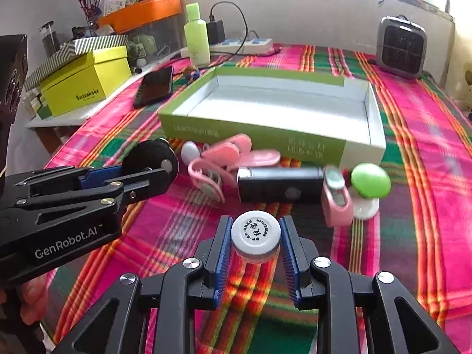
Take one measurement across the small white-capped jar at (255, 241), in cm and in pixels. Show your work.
Real size ~ 2.9 cm
Edges: (255, 210), (255, 263)
Apparent size = 263 - 210 = 53 px
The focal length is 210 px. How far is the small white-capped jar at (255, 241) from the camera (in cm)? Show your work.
Depth = focal length * real size / apparent size = 210 * 2.9 / 53 = 11.5 cm
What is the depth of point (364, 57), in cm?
44.6
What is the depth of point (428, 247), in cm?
12.3
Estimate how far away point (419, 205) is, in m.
0.151
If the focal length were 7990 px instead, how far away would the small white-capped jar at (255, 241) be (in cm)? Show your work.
Depth = focal length * real size / apparent size = 7990 * 2.9 / 53 = 437.2 cm
